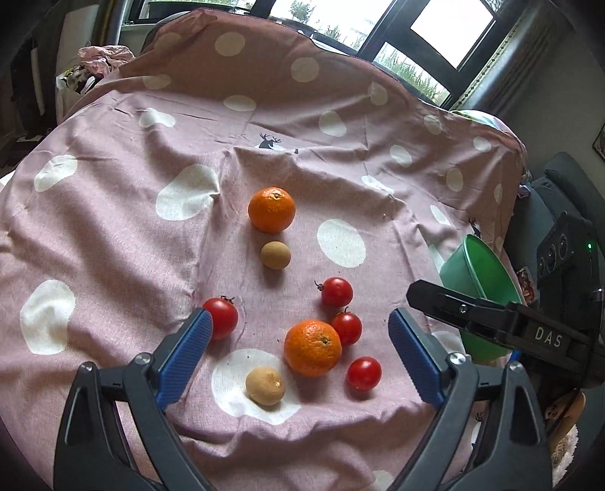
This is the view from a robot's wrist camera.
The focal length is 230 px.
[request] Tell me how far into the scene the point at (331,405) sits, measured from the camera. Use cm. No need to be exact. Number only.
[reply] 14
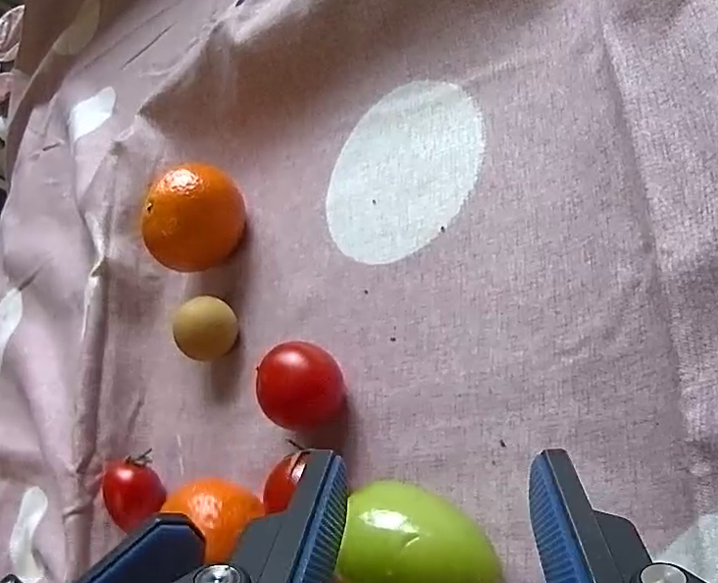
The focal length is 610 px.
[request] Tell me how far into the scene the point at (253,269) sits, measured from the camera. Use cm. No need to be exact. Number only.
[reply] 25
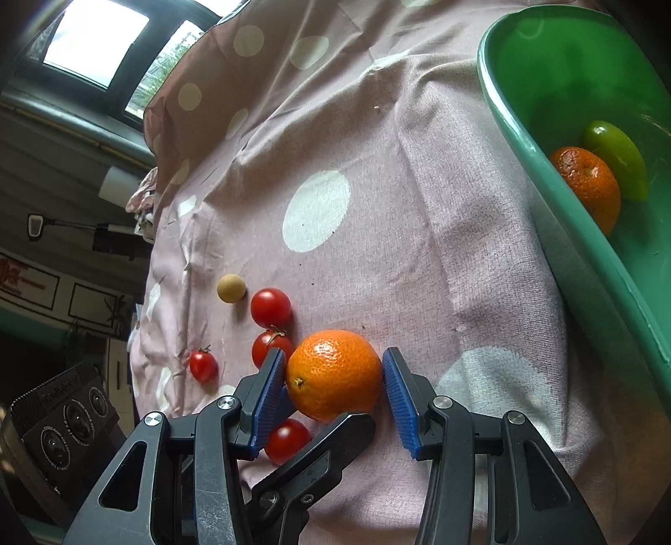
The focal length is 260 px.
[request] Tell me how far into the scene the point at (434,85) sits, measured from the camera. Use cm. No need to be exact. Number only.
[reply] 12
